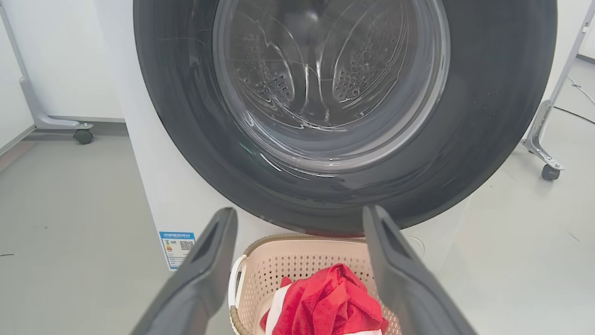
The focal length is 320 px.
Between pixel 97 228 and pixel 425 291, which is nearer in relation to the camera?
pixel 425 291

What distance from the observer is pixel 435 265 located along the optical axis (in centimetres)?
63.9

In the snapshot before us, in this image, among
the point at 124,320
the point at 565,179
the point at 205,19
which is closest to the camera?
the point at 205,19

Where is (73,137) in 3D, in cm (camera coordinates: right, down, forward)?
(-77.4, -10.3, 111.4)

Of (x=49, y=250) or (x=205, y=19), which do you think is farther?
(x=49, y=250)

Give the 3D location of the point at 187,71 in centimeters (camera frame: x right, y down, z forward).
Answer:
(-14.5, -12.7, 42.8)

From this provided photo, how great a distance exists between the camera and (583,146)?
126.7 centimetres

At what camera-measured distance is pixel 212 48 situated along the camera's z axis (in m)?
0.428

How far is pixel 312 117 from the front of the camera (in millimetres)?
514

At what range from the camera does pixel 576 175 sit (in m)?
1.067

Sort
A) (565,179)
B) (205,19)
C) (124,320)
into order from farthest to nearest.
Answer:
(565,179) → (124,320) → (205,19)

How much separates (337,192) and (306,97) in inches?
6.01

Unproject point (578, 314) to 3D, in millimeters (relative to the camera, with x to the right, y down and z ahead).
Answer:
(538, 281, 619)

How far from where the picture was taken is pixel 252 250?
54.8 centimetres

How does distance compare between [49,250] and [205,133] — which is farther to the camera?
[49,250]

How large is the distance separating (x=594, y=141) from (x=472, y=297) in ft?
3.780

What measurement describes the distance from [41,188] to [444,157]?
3.211ft

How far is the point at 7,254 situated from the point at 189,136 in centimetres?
54.4

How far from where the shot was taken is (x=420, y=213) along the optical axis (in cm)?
42.7

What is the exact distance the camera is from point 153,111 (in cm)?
46.2

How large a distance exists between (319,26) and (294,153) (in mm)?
185

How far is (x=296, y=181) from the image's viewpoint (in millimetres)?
486

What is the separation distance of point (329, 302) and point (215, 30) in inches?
15.04
